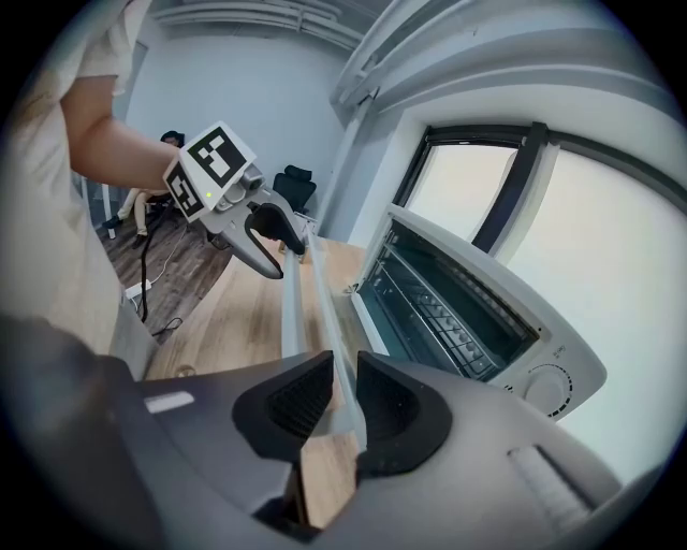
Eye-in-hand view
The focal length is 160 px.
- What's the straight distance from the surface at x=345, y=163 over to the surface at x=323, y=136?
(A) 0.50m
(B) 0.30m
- A
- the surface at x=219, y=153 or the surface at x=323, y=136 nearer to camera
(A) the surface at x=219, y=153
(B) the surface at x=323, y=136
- A
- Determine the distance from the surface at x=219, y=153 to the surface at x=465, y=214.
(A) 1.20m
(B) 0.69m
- A
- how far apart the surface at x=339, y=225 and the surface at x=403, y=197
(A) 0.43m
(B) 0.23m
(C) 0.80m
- C
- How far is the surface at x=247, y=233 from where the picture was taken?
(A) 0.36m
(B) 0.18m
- B
